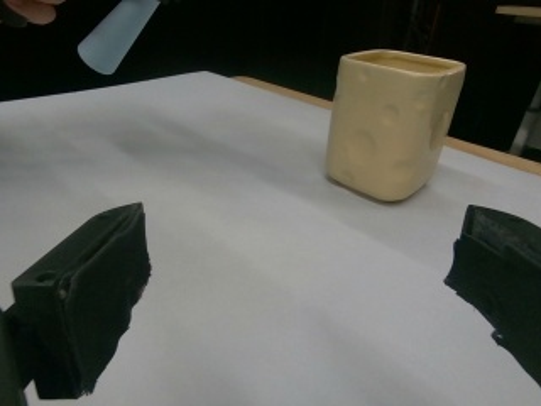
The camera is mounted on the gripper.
(1) Please work out how wide the cup at (391, 124) is.
Solution: about 96mm
(2) Estimate how far from the lens the hairbrush handle at (114, 34) is.
Solution: about 272mm
(3) Give me a length estimate for the cup at (391, 124).
Solution: about 138mm
(4) Quick check: how far is the cup at (391, 124) from the hairbrush handle at (114, 34)?
Solution: about 219mm
